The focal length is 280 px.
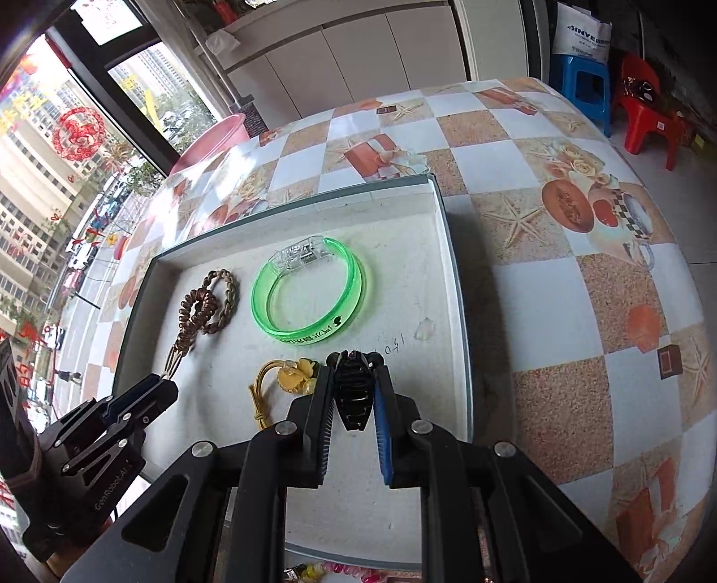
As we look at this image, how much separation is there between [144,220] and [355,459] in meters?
0.512

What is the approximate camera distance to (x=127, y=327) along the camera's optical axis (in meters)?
0.210

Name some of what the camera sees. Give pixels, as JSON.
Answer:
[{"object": "blue stool", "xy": [582, 93]}, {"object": "green bangle", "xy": [309, 292]}, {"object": "red stool", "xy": [649, 112]}, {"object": "yellow bracelet", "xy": [287, 381]}]

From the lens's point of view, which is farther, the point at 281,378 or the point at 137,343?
the point at 137,343

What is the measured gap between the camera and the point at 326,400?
9.1cm

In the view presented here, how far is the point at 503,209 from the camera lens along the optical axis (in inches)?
6.47

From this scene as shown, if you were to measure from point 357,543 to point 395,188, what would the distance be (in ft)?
0.698

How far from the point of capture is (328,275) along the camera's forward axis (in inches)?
7.27

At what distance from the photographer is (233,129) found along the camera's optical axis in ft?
2.451

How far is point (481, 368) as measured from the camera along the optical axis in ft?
0.429

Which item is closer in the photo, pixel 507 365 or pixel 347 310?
pixel 507 365

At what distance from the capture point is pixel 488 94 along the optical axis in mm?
233

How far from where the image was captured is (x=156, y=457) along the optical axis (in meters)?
0.171

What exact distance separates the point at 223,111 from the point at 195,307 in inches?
56.47

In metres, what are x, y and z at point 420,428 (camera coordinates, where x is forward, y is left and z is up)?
(0.074, -0.021, -0.036)

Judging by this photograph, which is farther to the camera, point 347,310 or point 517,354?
point 347,310

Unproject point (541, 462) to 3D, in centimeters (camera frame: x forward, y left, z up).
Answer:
(9.7, -9.6, -7.8)

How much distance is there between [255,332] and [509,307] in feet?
0.539
